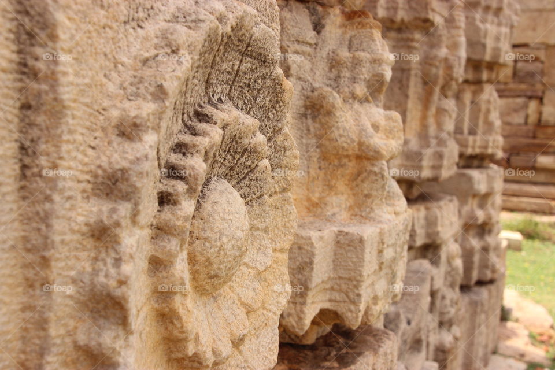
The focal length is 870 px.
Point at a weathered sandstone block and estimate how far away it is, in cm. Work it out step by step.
Position in the image: (476, 219)
Edges: (470, 168), (483, 281)
Span in pixels = √((483 − 470)² + (281 − 168)²) = 114 px
True span ≈ 35.0 cm
Depth = focal length × true span ÷ span in pixels = 870 × 35.0 ÷ 114 = 267.1 cm
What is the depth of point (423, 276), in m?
2.140
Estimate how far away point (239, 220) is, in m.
1.223
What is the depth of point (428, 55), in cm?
212.7
